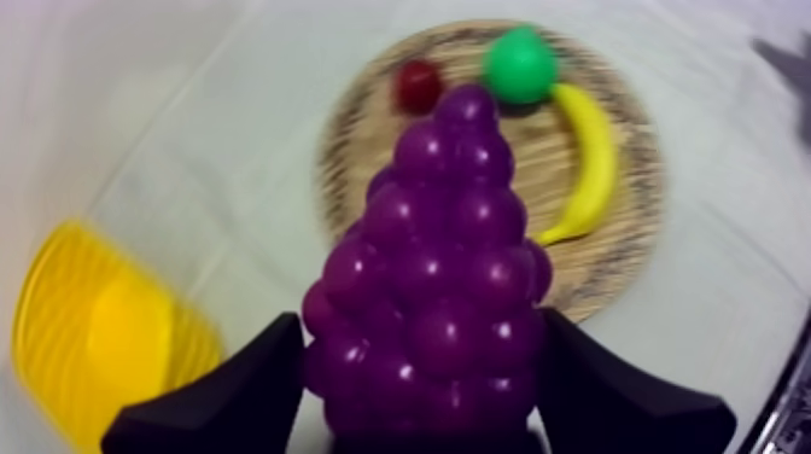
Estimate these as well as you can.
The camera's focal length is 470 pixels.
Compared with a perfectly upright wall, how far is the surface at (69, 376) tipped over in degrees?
9°
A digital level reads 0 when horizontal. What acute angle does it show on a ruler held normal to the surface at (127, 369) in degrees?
88°
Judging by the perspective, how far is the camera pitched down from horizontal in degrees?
70°
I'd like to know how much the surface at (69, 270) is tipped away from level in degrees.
83°
